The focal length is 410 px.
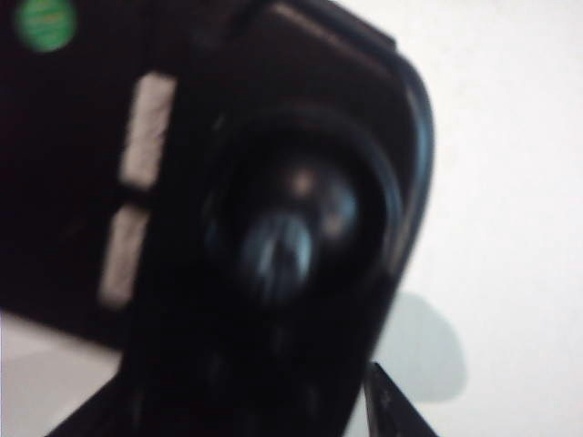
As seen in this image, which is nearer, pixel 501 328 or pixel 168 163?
pixel 168 163

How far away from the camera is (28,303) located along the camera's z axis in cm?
9.0

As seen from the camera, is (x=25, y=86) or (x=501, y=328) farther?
(x=501, y=328)

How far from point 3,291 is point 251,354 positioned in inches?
2.21

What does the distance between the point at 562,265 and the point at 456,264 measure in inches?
0.90

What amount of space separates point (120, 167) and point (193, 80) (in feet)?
0.070

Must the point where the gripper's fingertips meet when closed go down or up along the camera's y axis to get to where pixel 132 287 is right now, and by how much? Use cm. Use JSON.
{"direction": "up", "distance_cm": 2.3}

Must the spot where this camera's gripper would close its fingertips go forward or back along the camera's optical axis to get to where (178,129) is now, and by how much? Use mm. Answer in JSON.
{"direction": "back", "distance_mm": 22}

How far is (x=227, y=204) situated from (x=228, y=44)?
28 millimetres

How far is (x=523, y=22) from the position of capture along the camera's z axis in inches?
3.15

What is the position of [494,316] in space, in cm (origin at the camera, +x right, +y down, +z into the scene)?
(4.9, 2.4, 10.3)

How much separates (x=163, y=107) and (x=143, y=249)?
27 mm

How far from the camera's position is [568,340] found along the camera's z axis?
102 millimetres

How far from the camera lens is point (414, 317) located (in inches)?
4.24

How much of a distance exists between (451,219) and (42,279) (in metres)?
0.091

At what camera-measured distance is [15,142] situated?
7.8 centimetres

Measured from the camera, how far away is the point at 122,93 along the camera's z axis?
7.3cm

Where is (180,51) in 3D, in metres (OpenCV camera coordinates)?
(-0.020, -0.028, 0.070)

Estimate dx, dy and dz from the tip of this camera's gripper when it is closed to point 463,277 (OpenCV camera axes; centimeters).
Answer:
(4.9, -2.3, 0.5)

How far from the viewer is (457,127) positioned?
0.089 m

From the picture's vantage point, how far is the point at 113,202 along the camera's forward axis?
79mm

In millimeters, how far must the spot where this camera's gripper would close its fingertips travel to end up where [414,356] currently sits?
43

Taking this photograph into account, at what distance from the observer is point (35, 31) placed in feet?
0.236

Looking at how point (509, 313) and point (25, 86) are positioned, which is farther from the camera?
point (509, 313)

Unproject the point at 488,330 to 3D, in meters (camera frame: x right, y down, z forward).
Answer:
(0.048, 0.028, 0.104)
